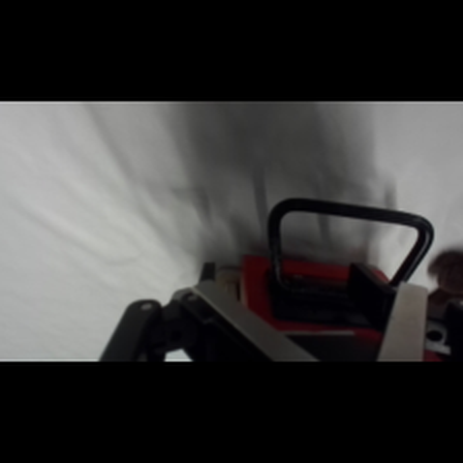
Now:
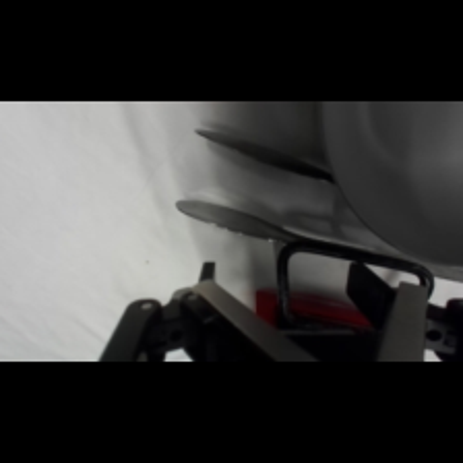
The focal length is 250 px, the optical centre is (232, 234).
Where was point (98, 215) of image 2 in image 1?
out of view
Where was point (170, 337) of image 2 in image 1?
on the gripper
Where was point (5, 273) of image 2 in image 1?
out of view
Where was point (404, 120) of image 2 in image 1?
out of view
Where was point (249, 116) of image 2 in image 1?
out of view
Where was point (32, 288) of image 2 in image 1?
out of view
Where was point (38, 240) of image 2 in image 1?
out of view
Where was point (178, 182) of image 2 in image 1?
out of view
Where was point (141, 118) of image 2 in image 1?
out of view
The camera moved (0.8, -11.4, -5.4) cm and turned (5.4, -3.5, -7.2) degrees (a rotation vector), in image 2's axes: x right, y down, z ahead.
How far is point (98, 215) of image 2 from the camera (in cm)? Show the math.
Match in image 1: out of view, so can't triangulate
Estimated depth ≈ 20.8 cm
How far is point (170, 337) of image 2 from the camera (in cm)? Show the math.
Match in image 1: it moves with the camera, so can't triangulate
Estimated depth ≈ 10.4 cm
